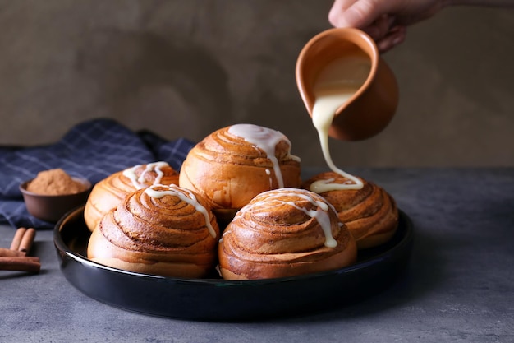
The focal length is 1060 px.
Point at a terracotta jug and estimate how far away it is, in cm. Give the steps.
Location: (365, 98)
Edges: (318, 34), (380, 131)
Size in the image = √((380 − 318)² + (131 − 34)²) = 115 px
Actual size ≈ 9.4 cm
Depth = focal length × actual size / size in the image = 1060 × 9.4 / 115 = 86.6 cm
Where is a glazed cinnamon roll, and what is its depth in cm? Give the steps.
Location: (285, 238)
Edges: (219, 244), (347, 229)
Size in the image = √((347 − 219)² + (244 − 229)²) = 129 px
Actual size ≈ 9.2 cm
Depth = focal length × actual size / size in the image = 1060 × 9.2 / 129 = 75.6 cm
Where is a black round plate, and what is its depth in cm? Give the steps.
Location: (228, 290)
Edges: (68, 280), (388, 283)
Size in the image = √((388 − 68)² + (283 − 280)²) = 320 px
Actual size ≈ 22.3 cm
Depth = focal length × actual size / size in the image = 1060 × 22.3 / 320 = 73.9 cm
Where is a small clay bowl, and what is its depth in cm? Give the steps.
Location: (53, 201)
Edges: (26, 206), (88, 196)
Size in the image = √((88 − 26)² + (206 − 196)²) = 63 px
Actual size ≈ 5.6 cm
Depth = focal length × actual size / size in the image = 1060 × 5.6 / 63 = 94.2 cm
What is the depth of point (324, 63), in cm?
90.4
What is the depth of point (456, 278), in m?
0.825
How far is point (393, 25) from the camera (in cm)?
101.3
